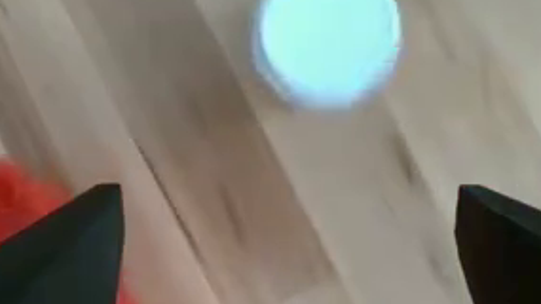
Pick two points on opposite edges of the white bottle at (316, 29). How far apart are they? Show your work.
Real span ≈ 3.7 cm
Endpoints: (253, 29), (401, 29)
Span in pixels = 401 - 253 = 148 px
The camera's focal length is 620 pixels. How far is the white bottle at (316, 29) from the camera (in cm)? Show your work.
Distance = focal length · real span / span in pixels = 620 · 3.7 / 148 = 15.5 cm
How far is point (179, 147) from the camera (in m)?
0.227
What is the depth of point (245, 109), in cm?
22.6
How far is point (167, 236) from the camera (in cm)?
22.7
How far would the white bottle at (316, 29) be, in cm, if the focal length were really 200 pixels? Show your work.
Distance = focal length · real span / span in pixels = 200 · 3.7 / 148 = 5.0 cm
